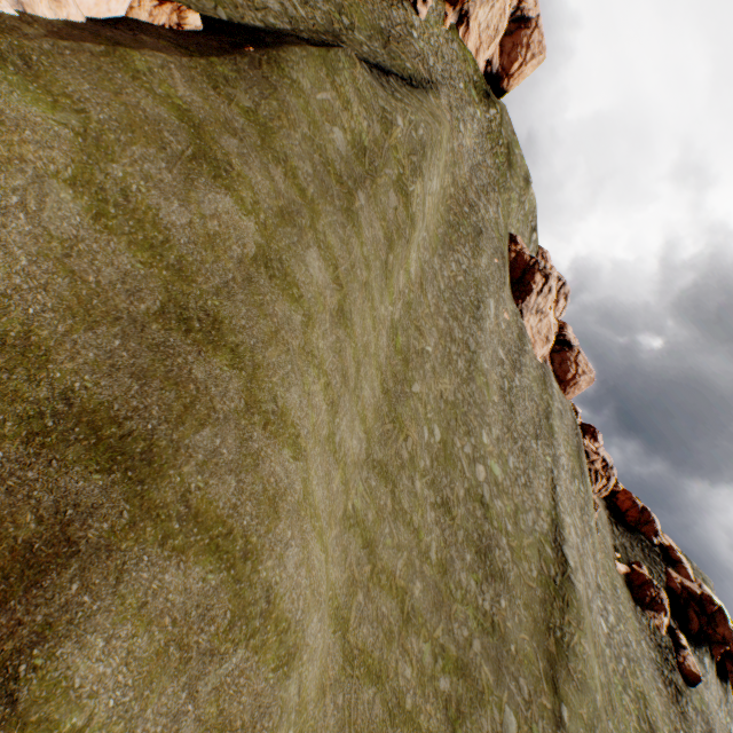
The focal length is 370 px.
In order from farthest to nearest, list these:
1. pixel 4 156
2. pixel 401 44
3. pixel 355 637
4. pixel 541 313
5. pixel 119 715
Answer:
pixel 541 313, pixel 401 44, pixel 355 637, pixel 4 156, pixel 119 715

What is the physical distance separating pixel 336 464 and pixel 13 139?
1162 cm

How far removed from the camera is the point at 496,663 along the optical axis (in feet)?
65.2

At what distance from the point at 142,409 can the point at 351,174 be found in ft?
46.9

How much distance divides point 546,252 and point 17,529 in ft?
264

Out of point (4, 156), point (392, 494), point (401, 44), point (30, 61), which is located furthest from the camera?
point (401, 44)

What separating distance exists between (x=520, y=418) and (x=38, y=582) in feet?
120

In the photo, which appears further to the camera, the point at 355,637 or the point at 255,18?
the point at 255,18

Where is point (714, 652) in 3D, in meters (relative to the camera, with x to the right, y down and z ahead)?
(47.69, 39.20, 50.28)

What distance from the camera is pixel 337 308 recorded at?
14.4 m

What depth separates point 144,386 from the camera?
786 cm

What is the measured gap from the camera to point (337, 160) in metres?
16.6

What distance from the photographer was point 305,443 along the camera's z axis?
10.8 meters

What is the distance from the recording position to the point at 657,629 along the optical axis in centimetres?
4578

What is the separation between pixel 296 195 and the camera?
1323 centimetres

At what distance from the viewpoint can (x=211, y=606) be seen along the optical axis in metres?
7.46

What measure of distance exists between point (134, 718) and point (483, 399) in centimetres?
2819

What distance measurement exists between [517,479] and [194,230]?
99.7 feet

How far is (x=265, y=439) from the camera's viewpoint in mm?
9477

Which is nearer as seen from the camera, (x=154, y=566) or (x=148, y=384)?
(x=154, y=566)

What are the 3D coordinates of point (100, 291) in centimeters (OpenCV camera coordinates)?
(-566, -159, 779)

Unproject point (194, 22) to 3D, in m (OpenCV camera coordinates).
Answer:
(-6.45, -12.88, 13.72)

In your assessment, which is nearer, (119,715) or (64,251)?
(119,715)
